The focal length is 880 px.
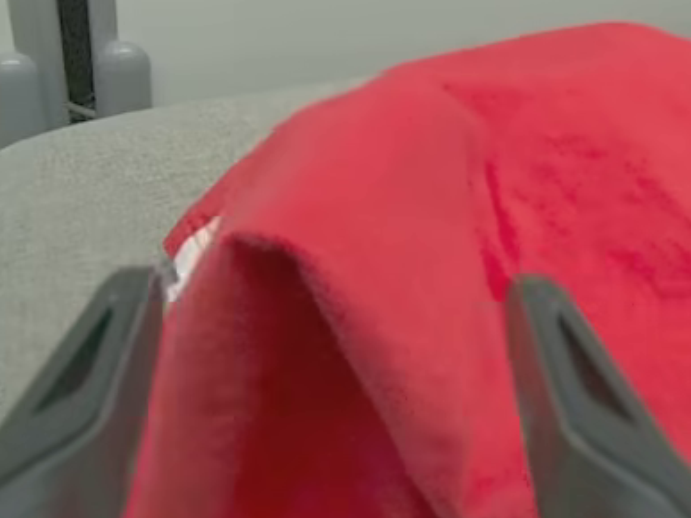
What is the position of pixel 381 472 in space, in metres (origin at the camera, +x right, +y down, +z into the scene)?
(0.006, 0.035, 0.143)

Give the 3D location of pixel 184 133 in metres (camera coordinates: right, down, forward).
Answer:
(-0.072, -0.056, 0.389)

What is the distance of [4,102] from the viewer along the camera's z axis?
651 millimetres

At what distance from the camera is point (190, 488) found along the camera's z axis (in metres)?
0.136

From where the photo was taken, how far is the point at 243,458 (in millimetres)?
135

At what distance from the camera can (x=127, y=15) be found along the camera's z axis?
648 millimetres

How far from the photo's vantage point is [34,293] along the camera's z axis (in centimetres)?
30.4

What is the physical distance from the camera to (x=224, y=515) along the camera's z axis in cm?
14.0

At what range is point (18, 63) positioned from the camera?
0.634 m

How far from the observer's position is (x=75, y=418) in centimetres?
8.1

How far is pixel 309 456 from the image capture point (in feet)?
0.461
